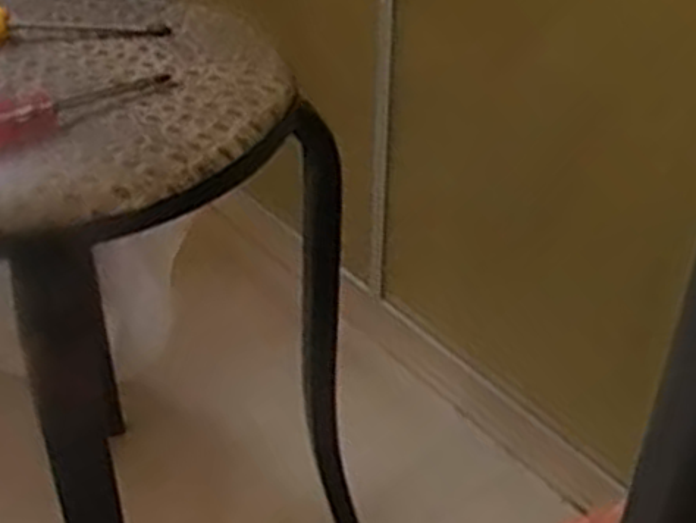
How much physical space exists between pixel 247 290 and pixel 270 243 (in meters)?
0.068

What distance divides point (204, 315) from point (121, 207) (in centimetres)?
73.0

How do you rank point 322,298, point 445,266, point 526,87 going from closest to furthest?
point 322,298 → point 526,87 → point 445,266

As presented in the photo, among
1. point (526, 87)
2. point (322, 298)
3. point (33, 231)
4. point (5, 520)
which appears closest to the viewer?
point (33, 231)

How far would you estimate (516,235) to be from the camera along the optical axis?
139.3cm

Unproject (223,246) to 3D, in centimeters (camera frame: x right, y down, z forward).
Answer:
(-13.9, -1.7, 113.8)

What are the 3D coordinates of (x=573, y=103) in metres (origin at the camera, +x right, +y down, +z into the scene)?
(0.282, -0.197, 1.300)

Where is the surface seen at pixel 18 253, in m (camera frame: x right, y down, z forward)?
(-0.150, -0.004, 0.457)

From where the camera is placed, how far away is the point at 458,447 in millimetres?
1008

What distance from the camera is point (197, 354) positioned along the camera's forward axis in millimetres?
1217

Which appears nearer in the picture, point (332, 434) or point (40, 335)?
point (40, 335)

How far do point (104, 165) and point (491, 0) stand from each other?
0.792 metres

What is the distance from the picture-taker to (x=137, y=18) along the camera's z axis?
0.628 metres

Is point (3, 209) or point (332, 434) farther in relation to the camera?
point (332, 434)

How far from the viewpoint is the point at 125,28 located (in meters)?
0.615

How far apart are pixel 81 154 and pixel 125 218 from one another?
44mm

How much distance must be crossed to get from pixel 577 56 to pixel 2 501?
0.856 metres

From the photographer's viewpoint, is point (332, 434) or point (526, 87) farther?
point (526, 87)

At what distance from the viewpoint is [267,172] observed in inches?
42.91

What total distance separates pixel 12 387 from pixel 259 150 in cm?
66.0

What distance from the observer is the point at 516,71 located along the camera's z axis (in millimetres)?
1257

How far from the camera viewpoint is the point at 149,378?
109.8cm

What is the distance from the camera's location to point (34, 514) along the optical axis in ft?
3.753
